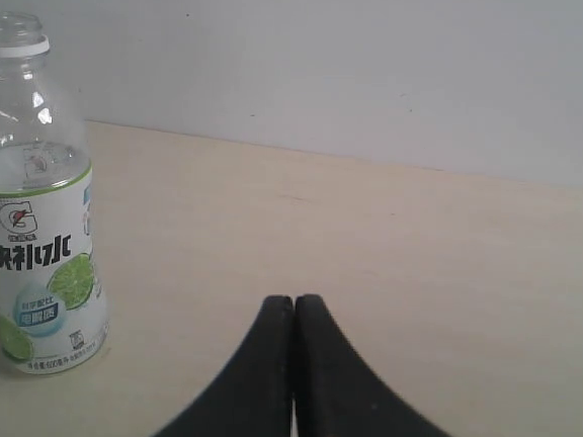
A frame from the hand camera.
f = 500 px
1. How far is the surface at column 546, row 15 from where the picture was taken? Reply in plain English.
Roughly 56.7 cm from the viewpoint.
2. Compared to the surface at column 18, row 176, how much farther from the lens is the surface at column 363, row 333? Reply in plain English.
The gap is 13.7 cm.
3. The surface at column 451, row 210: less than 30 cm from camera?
no
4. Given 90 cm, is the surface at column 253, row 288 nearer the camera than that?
yes
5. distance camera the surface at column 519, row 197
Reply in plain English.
Maybe 64.8 cm.
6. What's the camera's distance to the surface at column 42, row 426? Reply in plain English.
About 31.6 cm.
